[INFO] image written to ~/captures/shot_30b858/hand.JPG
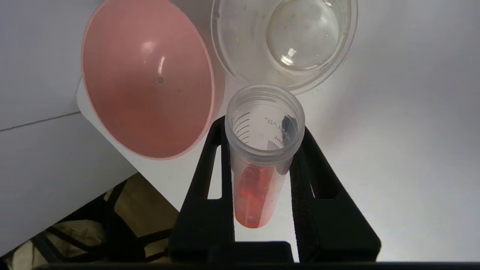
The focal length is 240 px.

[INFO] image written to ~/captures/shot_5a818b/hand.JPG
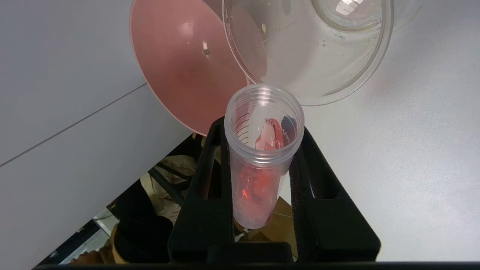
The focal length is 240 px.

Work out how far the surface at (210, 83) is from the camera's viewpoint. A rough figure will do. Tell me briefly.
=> Estimated at 0.29 m.
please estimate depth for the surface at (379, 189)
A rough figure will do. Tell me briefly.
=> The camera is 0.27 m from the surface at (379, 189).
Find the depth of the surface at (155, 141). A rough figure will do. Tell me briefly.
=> Looks like 0.65 m.
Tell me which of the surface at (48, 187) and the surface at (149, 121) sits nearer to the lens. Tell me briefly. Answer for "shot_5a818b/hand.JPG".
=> The surface at (48, 187) is nearer.
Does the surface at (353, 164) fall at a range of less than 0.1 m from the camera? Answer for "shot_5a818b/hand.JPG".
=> no
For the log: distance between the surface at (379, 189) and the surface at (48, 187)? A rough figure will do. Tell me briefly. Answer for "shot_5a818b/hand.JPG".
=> Best guess: 0.49 m.
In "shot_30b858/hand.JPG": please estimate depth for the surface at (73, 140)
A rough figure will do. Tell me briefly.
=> That's 0.43 m.
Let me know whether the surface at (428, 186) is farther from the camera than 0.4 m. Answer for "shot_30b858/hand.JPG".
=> no
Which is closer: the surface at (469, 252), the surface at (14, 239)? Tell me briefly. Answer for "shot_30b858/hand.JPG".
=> The surface at (469, 252) sits closer.
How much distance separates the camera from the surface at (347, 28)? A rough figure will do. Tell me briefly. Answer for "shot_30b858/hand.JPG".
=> The camera is 0.21 m from the surface at (347, 28).
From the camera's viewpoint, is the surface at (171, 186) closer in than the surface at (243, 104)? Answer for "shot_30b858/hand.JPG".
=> no
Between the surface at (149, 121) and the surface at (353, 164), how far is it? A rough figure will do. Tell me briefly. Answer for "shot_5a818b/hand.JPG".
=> About 0.44 m, straight-line.
